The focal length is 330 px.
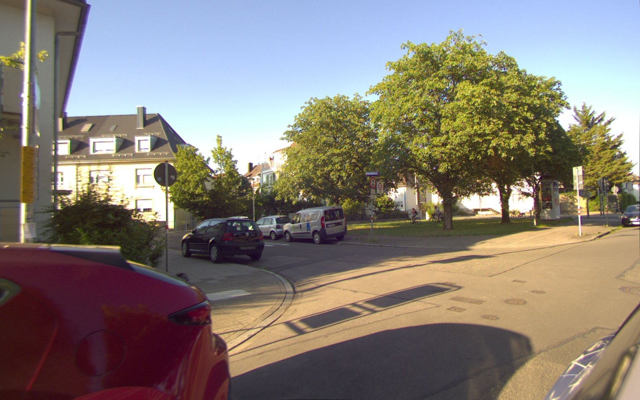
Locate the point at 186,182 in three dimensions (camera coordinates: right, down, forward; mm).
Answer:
(-12311, -1291, 31439)

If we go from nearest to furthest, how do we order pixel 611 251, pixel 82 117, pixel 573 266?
pixel 573 266, pixel 611 251, pixel 82 117

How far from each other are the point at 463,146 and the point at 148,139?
3139 cm

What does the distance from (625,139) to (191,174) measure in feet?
209

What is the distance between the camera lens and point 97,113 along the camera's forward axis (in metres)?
40.9

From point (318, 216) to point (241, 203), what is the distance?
17.2 meters

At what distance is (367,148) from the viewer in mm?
25938

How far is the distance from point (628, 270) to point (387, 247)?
7237 millimetres

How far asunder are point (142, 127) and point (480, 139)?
3620 centimetres

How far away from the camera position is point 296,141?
28.4 metres

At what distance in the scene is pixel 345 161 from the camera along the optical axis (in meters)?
25.9

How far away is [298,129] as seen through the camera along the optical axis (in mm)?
24957

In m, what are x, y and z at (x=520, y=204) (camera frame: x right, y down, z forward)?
(37.18, 1.44, 60.18)

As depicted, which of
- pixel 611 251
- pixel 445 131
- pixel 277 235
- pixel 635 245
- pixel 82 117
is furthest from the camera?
pixel 82 117

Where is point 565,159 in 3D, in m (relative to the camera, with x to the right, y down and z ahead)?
(18.21, -2.55, 24.11)

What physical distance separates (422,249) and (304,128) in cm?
1518

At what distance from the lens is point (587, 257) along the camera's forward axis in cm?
861

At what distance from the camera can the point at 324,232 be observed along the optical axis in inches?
663

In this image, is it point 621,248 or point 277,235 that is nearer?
point 621,248

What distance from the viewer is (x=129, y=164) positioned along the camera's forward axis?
35.0 meters

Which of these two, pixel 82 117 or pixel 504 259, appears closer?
pixel 504 259

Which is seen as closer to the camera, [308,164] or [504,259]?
[504,259]

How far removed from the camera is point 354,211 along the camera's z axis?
42.8 m
